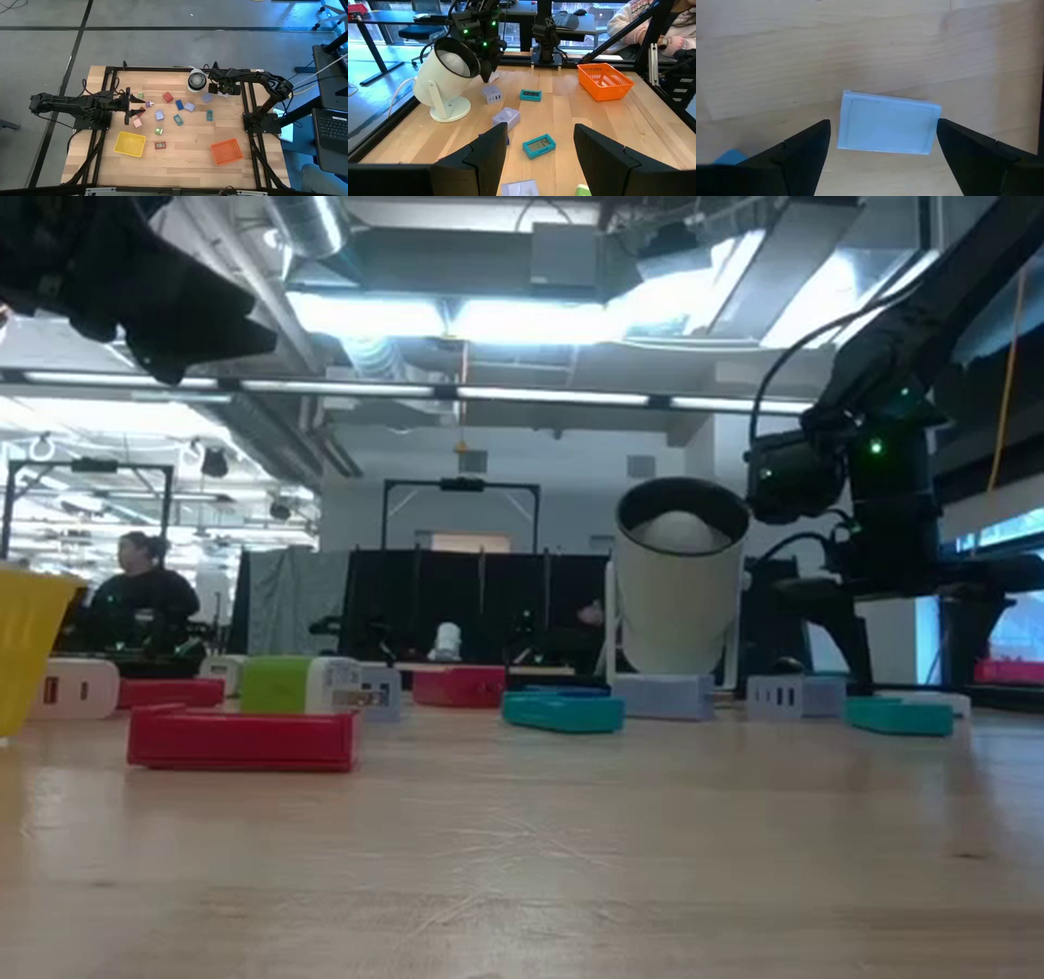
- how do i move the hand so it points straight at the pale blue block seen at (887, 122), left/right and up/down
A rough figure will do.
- right by 1 millimeter, then up by 4 millimeters
